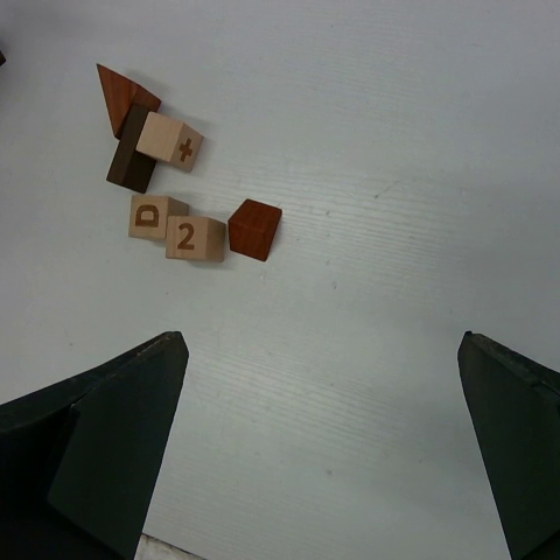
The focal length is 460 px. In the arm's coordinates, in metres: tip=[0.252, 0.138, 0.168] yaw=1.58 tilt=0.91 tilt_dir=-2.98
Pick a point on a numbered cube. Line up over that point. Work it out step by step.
Numbered cube: at (195, 236)
Where the gripper would land: (371, 317)
Offset right in the image ~ -0.115 m
Offset up in the image ~ 0.056 m
Image right, in the arm's axes = (cos(yaw), sin(yaw)) = (cos(1.58), sin(1.58)) = (-0.009, 1.000)
Image up, in the arm's axes = (-sin(yaw), cos(yaw)) = (-1.000, -0.009)
Move = offset right * image right + offset up * image up = -0.115 * (-0.009, 1.000) + 0.056 * (-1.000, -0.009) = (-0.055, -0.116) m
Goal = tip + move = (0.252, 0.138) + (-0.055, -0.116) = (0.197, 0.022) m
Distance to move = sqrt((-0.055)**2 + (-0.116)**2) = 0.128 m
Already lined up (within 0.02 m)? 0.128 >= 0.02, so no
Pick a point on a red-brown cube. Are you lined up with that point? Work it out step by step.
Red-brown cube: at (254, 222)
Where the gripper would land: (371, 317)
Offset right in the image ~ -0.077 m
Offset up in the image ~ 0.066 m
Image right, in the arm's axes = (cos(yaw), sin(yaw)) = (cos(1.58), sin(1.58)) = (-0.009, 1.000)
Image up, in the arm's axes = (-sin(yaw), cos(yaw)) = (-1.000, -0.009)
Move = offset right * image right + offset up * image up = -0.077 * (-0.009, 1.000) + 0.066 * (-1.000, -0.009) = (-0.065, -0.078) m
Goal = tip + move = (0.252, 0.138) + (-0.065, -0.078) = (0.187, 0.060) m
Distance to move = sqrt((-0.065)**2 + (-0.078)**2) = 0.102 m
Lined up (within 0.02 m)? 0.102 >= 0.02, so no
